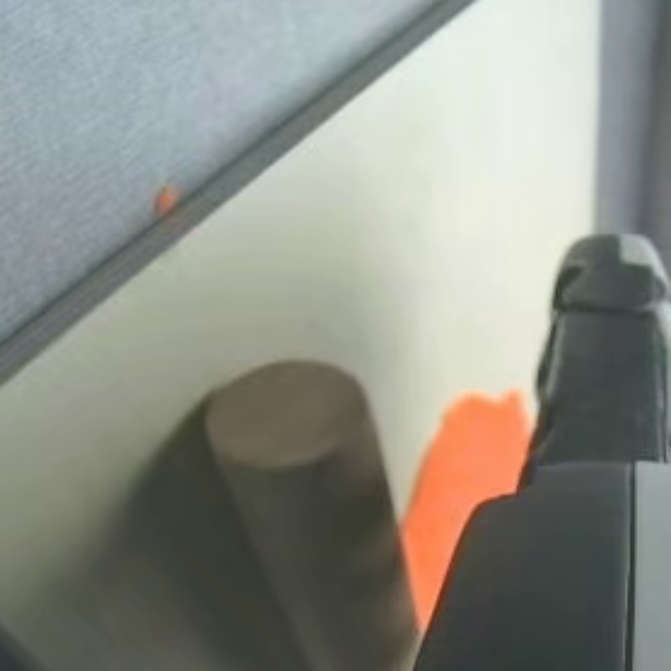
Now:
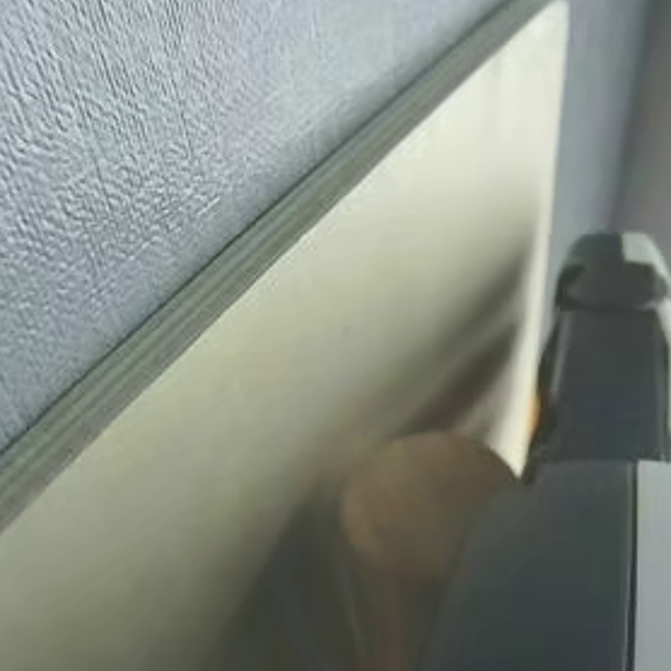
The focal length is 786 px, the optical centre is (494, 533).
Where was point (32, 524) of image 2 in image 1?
[342, 119]
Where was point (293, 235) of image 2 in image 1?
[452, 13]
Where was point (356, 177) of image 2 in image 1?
out of view
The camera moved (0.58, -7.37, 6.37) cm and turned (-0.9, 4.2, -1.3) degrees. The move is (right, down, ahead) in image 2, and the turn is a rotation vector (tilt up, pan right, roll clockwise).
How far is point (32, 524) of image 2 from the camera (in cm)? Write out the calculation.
Same point in image 1: (342, 119)
Lens distortion: too large to triangulate
Depth by eye ≈ 6.7 cm
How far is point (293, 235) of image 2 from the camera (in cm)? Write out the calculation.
Same point in image 1: (452, 13)
Lens distortion: too large to triangulate
Depth by eye ≈ 9.0 cm
